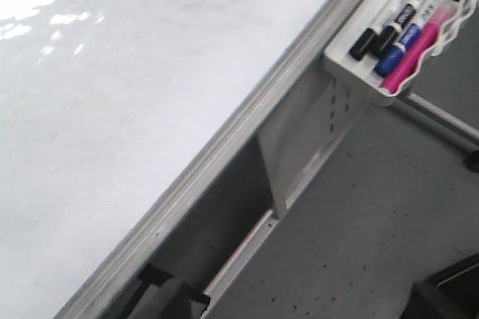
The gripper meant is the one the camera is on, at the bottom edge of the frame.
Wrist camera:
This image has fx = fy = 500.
Horizontally, the whiteboard near (96, 104) is offset from the gripper to the left.
The forward offset of the whiteboard near (96, 104) from the gripper's fingertips along the gripper's pointing direction is 149 millimeters.
